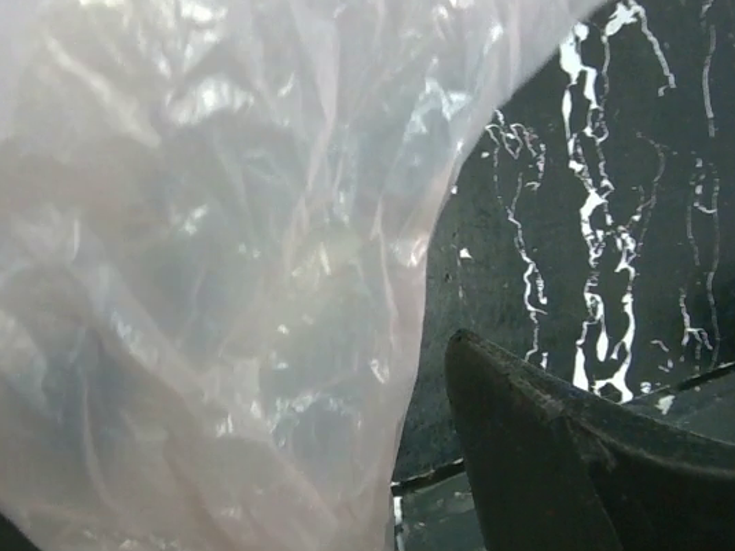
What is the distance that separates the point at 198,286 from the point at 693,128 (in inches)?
10.26

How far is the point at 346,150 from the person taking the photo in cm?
22.8

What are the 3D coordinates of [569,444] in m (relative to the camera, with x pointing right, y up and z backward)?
(0.029, -0.024, -0.089)

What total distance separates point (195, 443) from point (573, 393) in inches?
6.18

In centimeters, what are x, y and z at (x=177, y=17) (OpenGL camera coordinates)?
(-6.4, 8.7, -19.2)

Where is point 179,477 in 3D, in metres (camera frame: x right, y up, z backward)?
(-0.071, -0.076, -0.216)

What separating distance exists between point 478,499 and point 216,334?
0.12 m

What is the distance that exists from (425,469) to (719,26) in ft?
0.86

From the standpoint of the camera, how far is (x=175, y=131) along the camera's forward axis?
0.20m

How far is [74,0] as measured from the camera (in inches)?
6.98

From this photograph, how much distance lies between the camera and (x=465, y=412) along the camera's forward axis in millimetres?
142

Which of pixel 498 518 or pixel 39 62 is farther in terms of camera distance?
pixel 39 62

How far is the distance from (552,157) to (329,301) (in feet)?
0.41

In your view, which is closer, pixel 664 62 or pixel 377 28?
pixel 377 28

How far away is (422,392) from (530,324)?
0.06 m

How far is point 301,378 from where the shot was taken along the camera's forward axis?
0.23 meters

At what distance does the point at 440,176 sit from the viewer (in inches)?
9.98

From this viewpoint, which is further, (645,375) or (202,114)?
(645,375)

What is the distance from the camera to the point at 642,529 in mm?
72

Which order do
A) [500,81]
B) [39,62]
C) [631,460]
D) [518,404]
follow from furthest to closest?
[500,81] → [39,62] → [518,404] → [631,460]

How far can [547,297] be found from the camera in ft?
0.96

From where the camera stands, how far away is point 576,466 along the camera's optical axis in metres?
0.09

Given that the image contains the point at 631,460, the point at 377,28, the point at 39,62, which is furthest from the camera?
the point at 377,28
